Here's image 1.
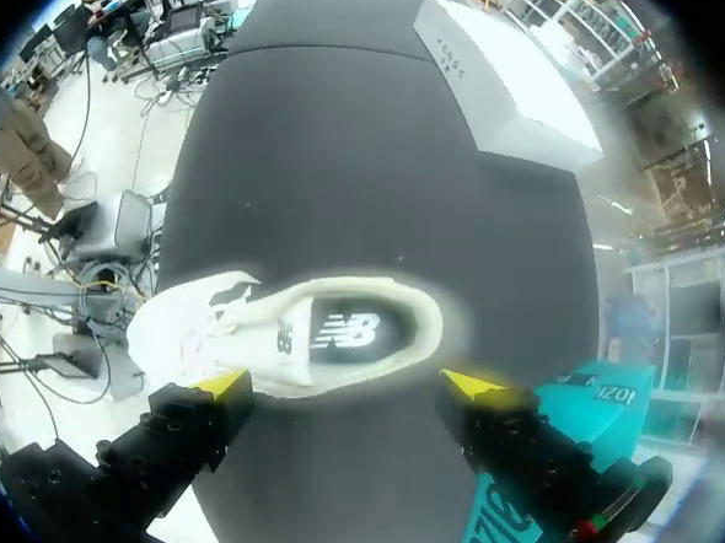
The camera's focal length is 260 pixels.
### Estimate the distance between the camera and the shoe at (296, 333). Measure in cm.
14.9 centimetres

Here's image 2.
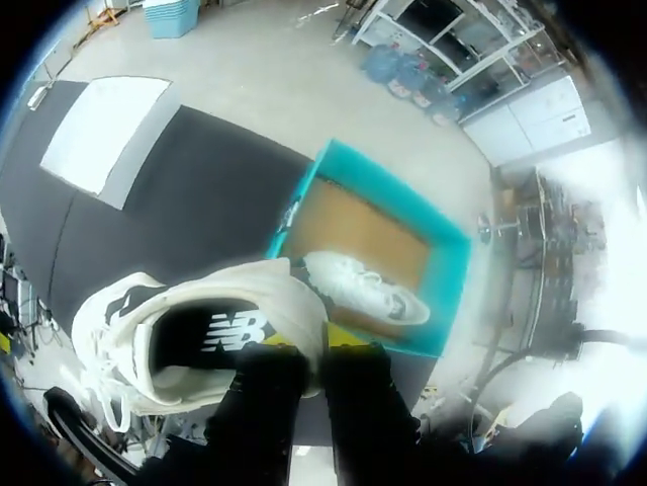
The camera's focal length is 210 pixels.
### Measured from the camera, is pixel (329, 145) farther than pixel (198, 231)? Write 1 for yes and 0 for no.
0

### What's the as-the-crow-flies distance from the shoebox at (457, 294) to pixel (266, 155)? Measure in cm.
53.3 centimetres

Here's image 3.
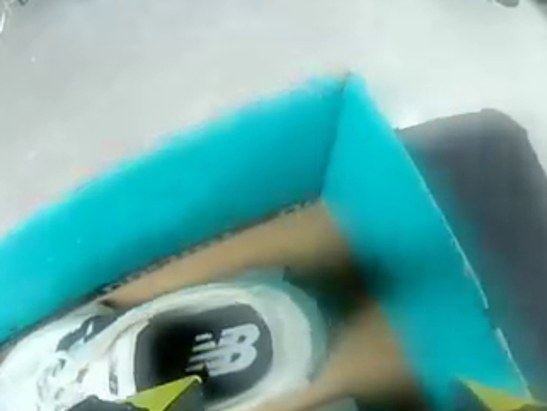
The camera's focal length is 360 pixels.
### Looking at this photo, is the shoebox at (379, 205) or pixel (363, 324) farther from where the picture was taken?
pixel (363, 324)

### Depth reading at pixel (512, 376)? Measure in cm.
11.3 centimetres

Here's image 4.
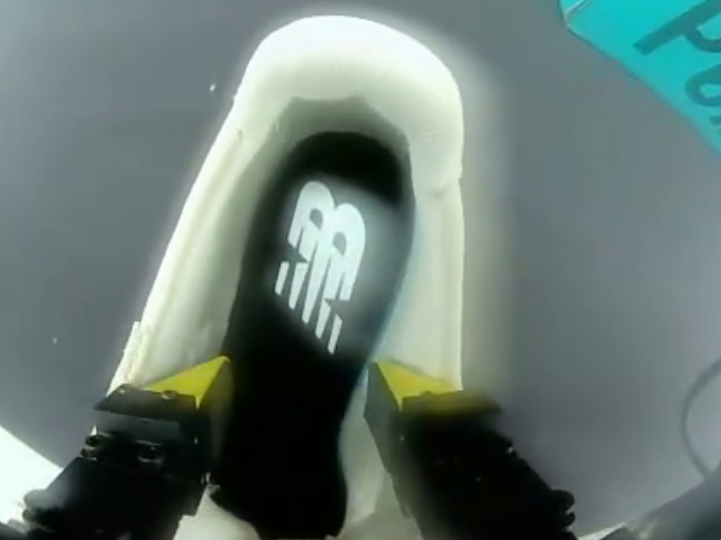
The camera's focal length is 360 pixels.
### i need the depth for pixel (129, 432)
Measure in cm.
7.0 centimetres

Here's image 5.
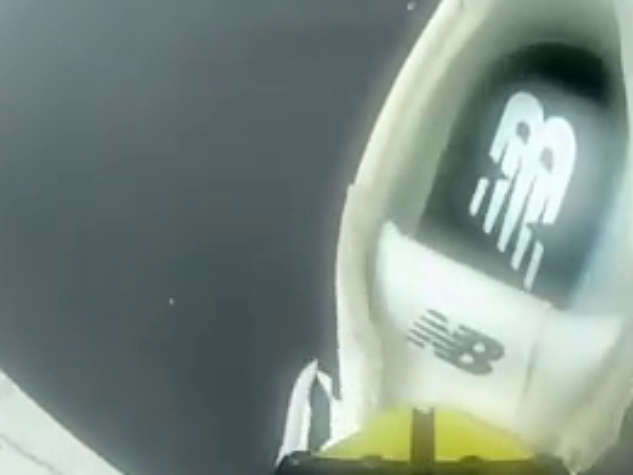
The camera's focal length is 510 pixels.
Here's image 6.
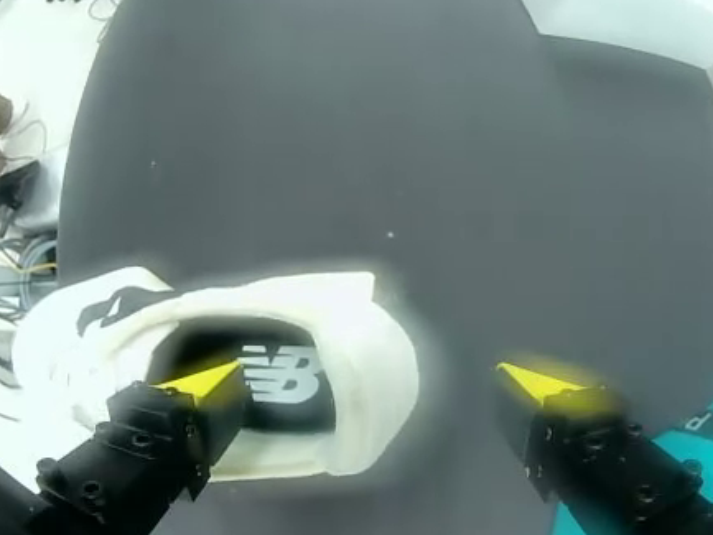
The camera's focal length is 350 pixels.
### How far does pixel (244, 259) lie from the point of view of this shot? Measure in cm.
20.8 centimetres

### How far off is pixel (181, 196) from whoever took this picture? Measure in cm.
21.2 centimetres

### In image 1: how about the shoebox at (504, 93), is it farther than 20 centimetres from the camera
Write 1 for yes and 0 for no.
1

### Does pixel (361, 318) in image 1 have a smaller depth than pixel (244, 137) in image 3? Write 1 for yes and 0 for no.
0

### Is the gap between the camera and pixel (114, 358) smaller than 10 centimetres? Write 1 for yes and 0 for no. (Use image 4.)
0

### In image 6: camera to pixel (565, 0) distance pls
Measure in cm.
17.5 centimetres

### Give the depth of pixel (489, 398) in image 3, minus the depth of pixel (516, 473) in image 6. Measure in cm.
-12.1 centimetres

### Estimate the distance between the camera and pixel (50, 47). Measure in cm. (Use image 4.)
13.5 centimetres

